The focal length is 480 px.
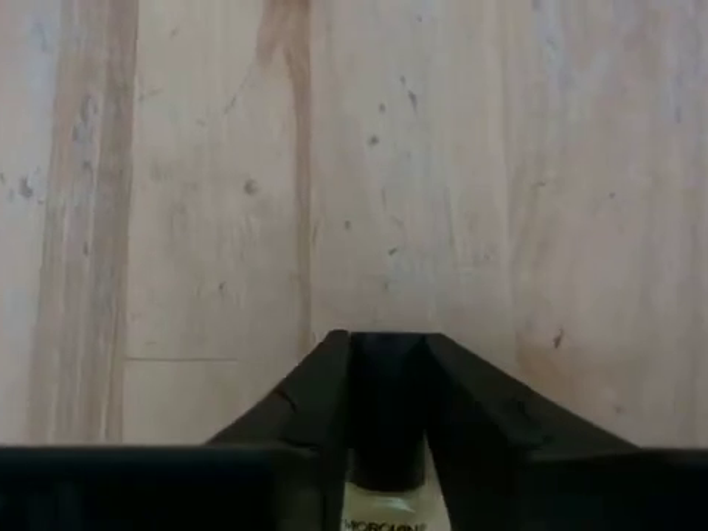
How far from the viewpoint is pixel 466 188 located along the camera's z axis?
103 mm

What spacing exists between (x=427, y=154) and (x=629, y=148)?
0.137 ft

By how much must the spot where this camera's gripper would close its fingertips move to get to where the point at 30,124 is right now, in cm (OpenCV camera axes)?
(-8.4, -5.3, 0.0)

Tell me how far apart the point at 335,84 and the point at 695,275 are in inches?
3.36

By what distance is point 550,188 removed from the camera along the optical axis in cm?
10.1

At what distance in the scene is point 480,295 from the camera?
102 millimetres

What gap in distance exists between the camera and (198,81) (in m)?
0.107

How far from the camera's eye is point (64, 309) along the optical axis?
107 mm

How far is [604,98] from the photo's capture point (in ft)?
0.333

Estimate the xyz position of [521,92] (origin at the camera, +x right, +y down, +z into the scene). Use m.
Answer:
(0.036, -0.037, 0.103)

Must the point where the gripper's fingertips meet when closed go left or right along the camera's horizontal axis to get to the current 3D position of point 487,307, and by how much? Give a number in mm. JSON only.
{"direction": "right", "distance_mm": 22}

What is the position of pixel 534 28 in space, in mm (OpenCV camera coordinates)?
(39, -51, 103)

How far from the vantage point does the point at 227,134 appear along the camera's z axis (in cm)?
10.6

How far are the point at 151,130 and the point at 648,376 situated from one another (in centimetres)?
12.0

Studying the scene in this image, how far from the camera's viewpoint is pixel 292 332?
10.4 centimetres

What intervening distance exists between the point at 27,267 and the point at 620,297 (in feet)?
0.435

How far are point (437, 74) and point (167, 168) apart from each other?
64 millimetres

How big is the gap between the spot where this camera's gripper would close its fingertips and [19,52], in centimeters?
11.2

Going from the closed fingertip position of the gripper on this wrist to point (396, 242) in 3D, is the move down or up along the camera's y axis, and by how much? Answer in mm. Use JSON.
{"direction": "up", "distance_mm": 24}

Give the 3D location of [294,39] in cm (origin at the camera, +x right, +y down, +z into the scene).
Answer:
(-1.4, -5.1, 10.6)

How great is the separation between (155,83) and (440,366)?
3.51 inches

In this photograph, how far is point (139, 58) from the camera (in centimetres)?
10.8
